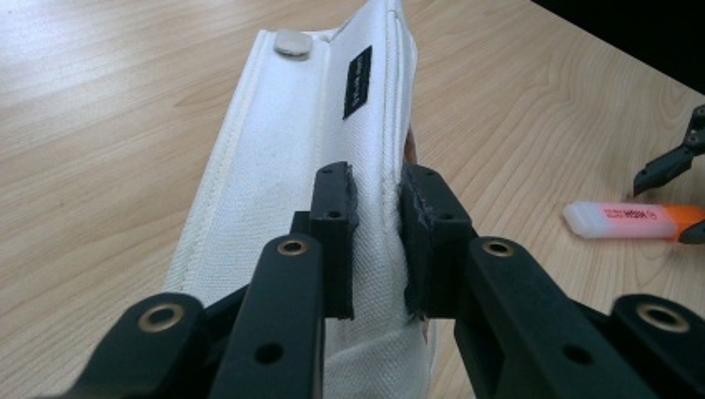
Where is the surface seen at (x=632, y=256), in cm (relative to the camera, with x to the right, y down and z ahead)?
(18.8, 3.8, 24.0)

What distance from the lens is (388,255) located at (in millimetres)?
99

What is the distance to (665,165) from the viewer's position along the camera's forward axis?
25.5 centimetres

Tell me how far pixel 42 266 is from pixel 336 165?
136mm

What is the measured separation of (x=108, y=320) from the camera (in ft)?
0.478

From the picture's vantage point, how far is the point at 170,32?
0.858 ft

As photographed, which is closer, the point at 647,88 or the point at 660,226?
the point at 660,226

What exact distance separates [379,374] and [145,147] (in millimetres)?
177

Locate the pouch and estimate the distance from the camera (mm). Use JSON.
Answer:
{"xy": [283, 142], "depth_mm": 207}

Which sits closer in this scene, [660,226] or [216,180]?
[216,180]

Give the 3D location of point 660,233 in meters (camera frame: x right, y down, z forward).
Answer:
(0.212, 0.023, 0.247)

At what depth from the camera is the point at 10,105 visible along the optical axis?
19.4 cm

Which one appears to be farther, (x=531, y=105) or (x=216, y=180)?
(x=531, y=105)

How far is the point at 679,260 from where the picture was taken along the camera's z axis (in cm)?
24.9

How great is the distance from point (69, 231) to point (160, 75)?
0.390 ft

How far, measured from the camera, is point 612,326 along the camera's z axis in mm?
61

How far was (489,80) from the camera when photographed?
33.2 centimetres

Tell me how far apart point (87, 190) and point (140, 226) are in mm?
34
